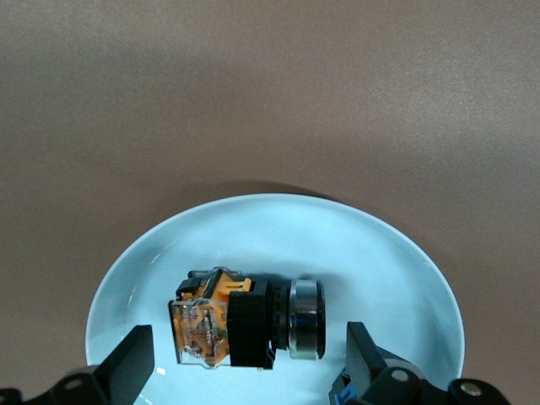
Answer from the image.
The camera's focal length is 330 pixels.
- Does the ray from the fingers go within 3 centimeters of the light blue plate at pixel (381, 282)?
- no
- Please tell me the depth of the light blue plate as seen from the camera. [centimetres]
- 16.4 centimeters
